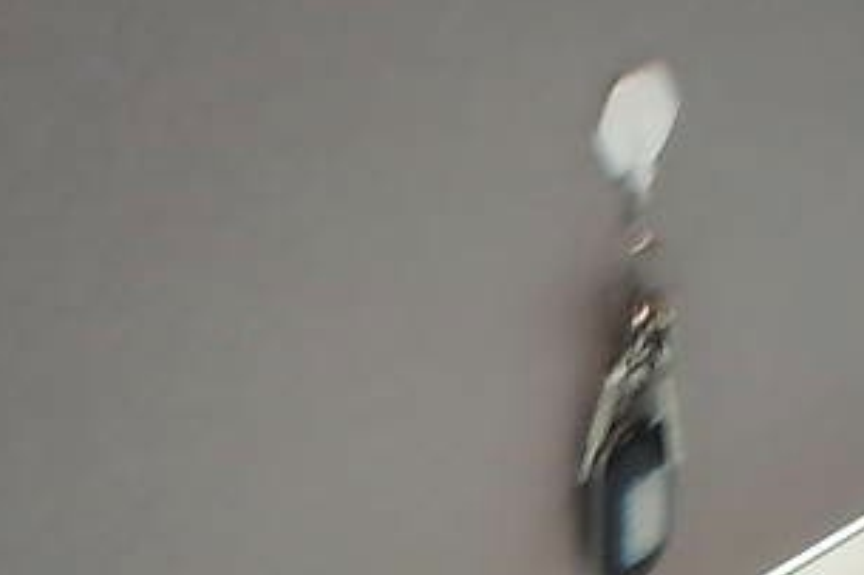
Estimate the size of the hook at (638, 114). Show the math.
Actual span ≈ 3.6 cm
Opposite edges: (613, 179), (659, 64)
Span in the image = √((659 - 613)² + (179 - 64)²) = 124 px
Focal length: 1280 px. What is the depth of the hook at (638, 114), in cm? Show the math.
Depth = focal length · actual span / span in the image = 1280 · 3.6 / 124 = 37.2 cm
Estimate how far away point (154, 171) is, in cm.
29.5
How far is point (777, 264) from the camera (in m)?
0.472
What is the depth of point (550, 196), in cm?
38.2
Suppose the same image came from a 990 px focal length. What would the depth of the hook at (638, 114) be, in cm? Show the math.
Depth = focal length · actual span / span in the image = 990 · 3.6 / 124 = 28.7 cm
